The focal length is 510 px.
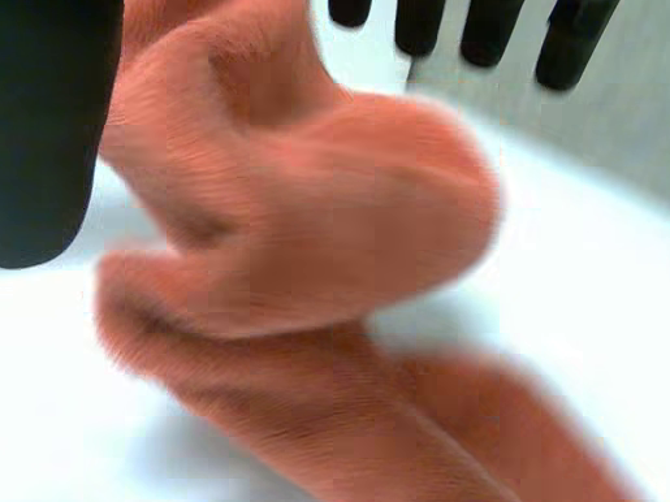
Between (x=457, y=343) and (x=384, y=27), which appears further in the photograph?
(x=384, y=27)

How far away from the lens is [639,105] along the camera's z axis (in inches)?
25.48

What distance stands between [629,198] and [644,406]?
36.8 centimetres

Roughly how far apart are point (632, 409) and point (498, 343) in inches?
3.74

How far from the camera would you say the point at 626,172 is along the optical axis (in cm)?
68.0

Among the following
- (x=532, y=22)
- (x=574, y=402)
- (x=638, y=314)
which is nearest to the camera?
(x=574, y=402)

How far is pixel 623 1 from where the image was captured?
2.075ft

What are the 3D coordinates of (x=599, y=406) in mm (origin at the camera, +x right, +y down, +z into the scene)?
(179, 105, 354)

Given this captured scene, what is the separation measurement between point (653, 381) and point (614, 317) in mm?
66

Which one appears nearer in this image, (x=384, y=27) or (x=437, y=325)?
(x=437, y=325)

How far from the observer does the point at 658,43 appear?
24.07 inches

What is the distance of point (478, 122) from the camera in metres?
0.815

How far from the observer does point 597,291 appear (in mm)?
459

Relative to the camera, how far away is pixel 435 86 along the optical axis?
91.4 centimetres

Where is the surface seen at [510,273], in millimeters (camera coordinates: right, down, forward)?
(158, 20, 465)

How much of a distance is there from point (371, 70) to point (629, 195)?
0.465 metres

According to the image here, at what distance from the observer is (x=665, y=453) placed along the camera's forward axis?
33.1cm

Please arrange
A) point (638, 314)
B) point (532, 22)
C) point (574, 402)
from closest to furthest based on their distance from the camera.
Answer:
point (574, 402), point (638, 314), point (532, 22)

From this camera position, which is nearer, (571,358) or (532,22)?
(571,358)

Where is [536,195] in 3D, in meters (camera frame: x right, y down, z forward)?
(0.241, -0.066, 0.611)

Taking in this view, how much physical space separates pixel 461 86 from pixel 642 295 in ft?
1.714

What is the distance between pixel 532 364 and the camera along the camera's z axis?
375 millimetres

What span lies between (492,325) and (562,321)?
0.206ft
